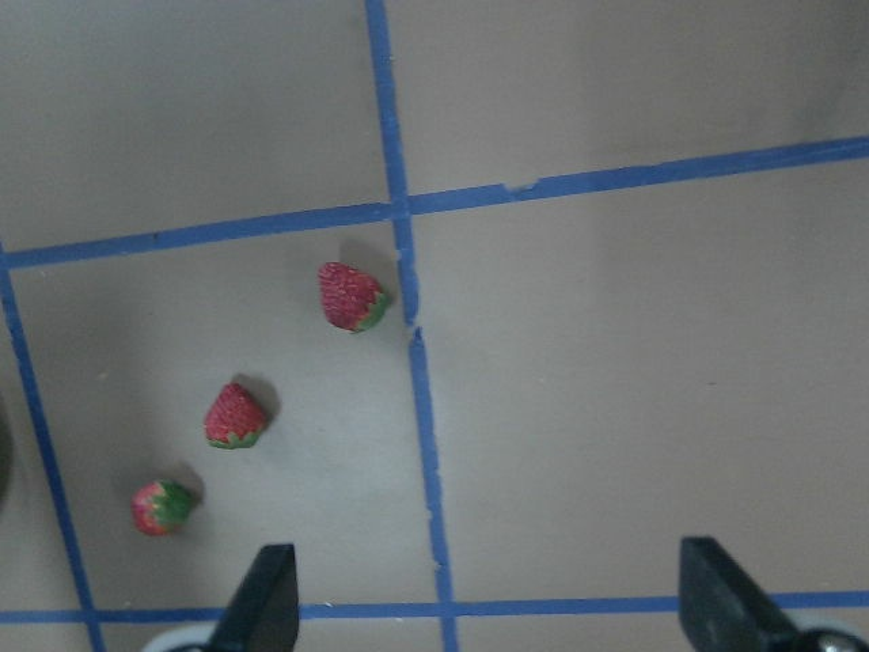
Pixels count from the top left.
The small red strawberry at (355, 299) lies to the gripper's left.
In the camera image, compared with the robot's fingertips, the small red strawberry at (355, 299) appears higher.
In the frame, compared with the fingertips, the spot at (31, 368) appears higher.
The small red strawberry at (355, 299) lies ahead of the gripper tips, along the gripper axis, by 15.7 cm.
